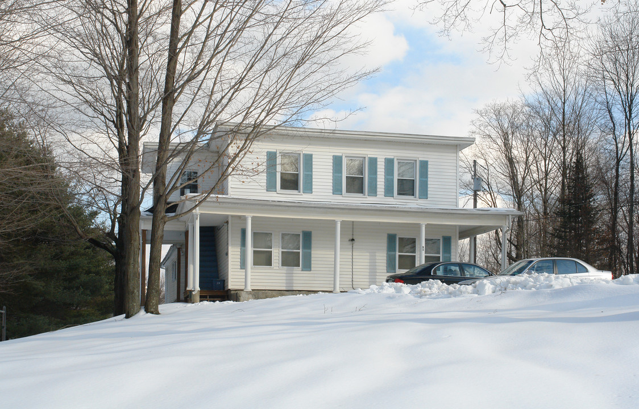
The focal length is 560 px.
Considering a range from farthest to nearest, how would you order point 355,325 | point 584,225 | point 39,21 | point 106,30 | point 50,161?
point 584,225
point 50,161
point 106,30
point 39,21
point 355,325

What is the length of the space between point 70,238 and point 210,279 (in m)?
5.40

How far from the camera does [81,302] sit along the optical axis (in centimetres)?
2409

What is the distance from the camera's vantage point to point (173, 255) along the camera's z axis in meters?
28.1

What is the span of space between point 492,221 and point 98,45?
46.2ft

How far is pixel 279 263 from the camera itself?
768 inches

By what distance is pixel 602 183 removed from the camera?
3225 centimetres

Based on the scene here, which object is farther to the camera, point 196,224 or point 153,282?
point 196,224

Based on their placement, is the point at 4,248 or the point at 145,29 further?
the point at 4,248

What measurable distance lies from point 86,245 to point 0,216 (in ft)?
30.1

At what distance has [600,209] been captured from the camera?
2922 cm

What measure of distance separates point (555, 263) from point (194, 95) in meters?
9.91

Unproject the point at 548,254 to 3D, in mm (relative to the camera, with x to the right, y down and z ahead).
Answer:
(13220, 2874, 32531)

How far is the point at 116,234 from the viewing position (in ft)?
67.7

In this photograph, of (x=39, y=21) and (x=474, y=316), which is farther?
(x=39, y=21)

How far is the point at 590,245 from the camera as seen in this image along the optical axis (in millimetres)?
30297

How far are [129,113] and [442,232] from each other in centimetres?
1337

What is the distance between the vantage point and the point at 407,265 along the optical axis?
2053cm

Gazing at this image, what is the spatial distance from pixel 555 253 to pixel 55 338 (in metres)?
28.5

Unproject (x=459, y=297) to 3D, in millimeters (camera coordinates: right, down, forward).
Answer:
(2057, 1370, 8297)

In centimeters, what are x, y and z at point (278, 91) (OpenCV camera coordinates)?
(-77, -211, 1052)

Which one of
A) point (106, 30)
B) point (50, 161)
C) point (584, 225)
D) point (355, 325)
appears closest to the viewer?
point (355, 325)

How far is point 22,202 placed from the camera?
12914mm
